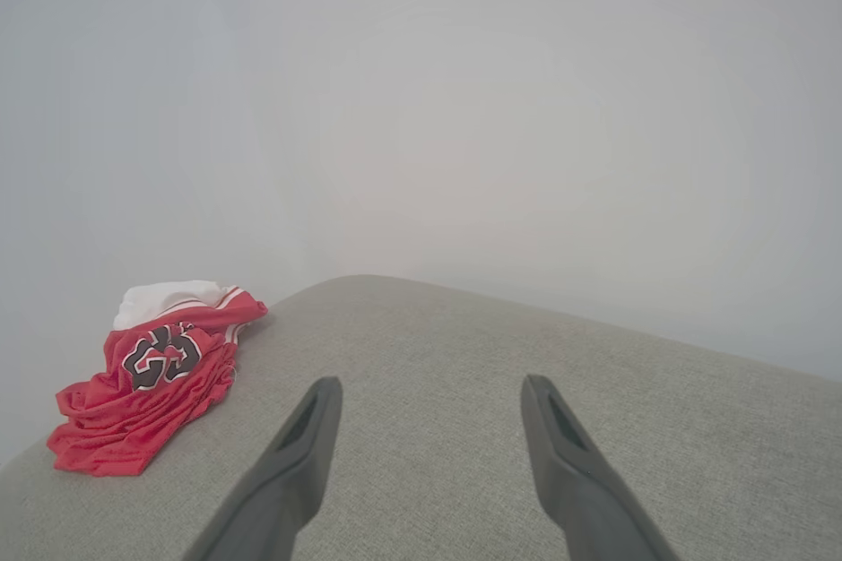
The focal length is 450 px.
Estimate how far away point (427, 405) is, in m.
0.354
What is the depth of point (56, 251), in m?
0.738
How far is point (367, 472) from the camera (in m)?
0.306
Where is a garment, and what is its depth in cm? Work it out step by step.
Pixel: (169, 355)
Opposite edges: (87, 472), (216, 285)
Apparent span = sqrt((216 - 87)^2 + (472 - 285)^2) = 227 px
Real span ≈ 21.3 cm
Depth = focal length * real span / apparent span = 450 * 21.3 / 227 = 42.2 cm
